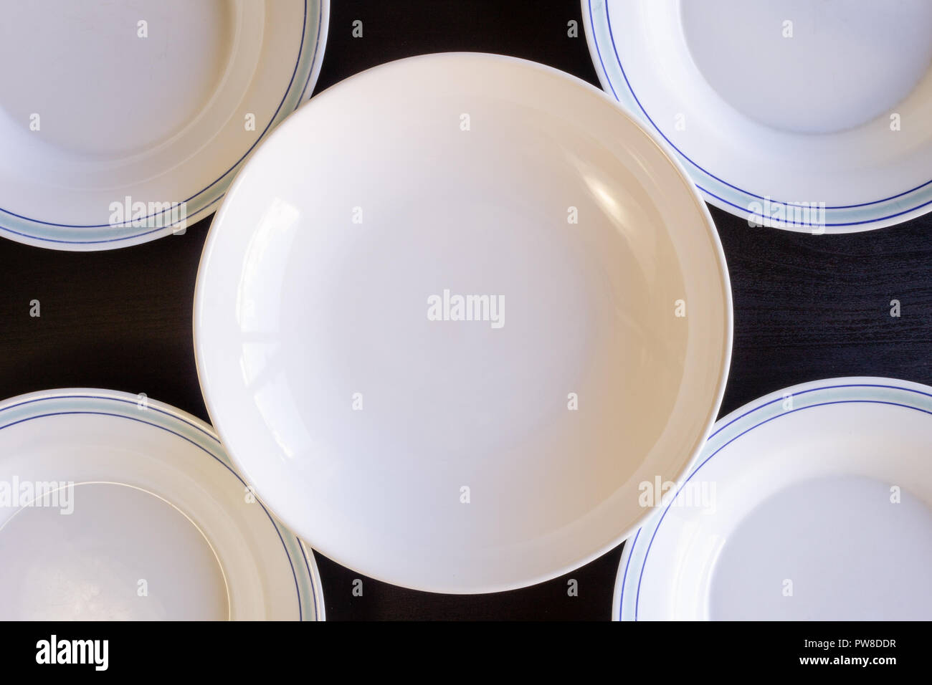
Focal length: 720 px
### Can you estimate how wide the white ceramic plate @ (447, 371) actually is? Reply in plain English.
Roughly 27 cm.

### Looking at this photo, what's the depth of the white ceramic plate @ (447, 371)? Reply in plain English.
37 cm from the camera.

